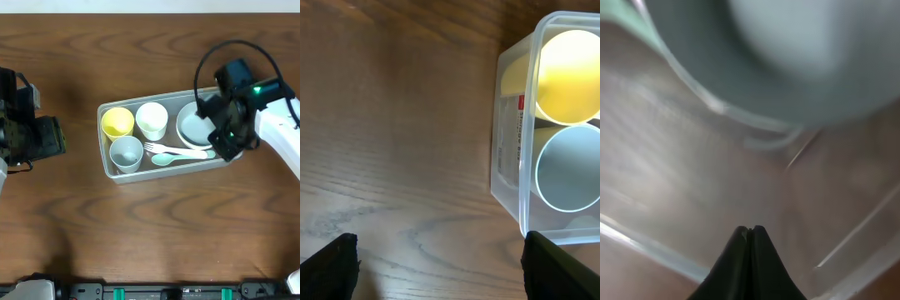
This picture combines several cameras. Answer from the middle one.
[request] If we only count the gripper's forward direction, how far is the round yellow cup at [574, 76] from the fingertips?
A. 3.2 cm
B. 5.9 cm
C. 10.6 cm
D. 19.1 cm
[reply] D. 19.1 cm
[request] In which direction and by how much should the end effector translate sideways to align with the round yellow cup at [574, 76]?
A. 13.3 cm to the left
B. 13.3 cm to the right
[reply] B. 13.3 cm to the right
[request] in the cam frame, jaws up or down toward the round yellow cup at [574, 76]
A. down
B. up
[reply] B. up
